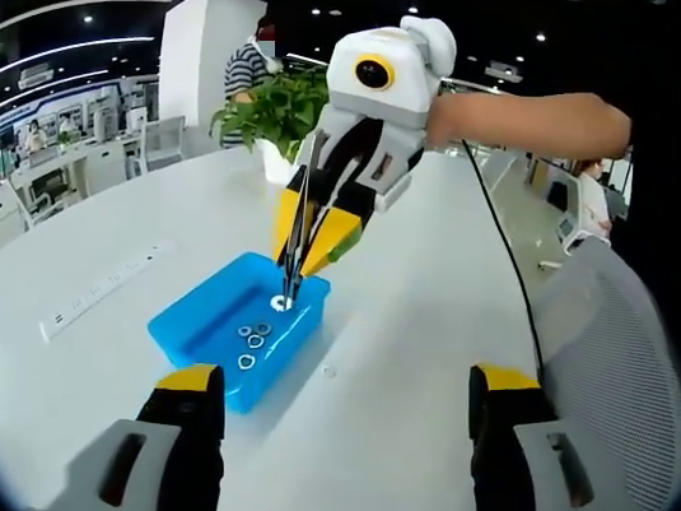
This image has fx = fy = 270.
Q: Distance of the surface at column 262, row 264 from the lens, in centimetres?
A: 32.3 cm
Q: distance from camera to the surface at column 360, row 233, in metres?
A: 0.168 m
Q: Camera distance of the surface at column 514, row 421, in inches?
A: 2.3 in
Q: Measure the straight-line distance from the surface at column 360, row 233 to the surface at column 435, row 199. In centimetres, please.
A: 65.6 cm
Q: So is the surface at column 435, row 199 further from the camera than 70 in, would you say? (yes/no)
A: no
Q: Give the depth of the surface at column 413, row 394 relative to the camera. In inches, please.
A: 9.2 in
